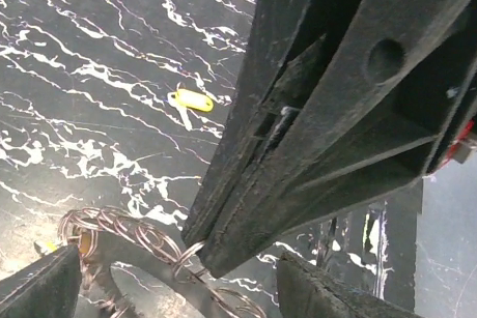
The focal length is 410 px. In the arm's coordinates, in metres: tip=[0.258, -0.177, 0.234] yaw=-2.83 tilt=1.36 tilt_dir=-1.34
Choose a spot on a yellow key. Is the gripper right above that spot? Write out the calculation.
Yellow key: at (193, 99)
Where the gripper would land: (172, 257)
Error right in the image ≈ 0.100 m
Error up in the image ≈ 0.284 m
Image right, in the arm's axes = (cos(yaw), sin(yaw)) = (cos(-2.83), sin(-2.83)) = (-0.952, -0.307)
Image up, in the arm's axes = (-sin(yaw), cos(yaw)) = (0.307, -0.952)
Move = error right × image right + error up × image up = 0.100 × (-0.952, -0.307) + 0.284 × (0.307, -0.952) = (-0.008, -0.301) m
New position = tip + move = (0.258, -0.177) + (-0.008, -0.301) = (0.250, -0.478) m
Distance to move = √((-0.008)² + (-0.301)²) = 0.301 m
Lined up (within 0.02 m)? 0.301 ≥ 0.02, so no
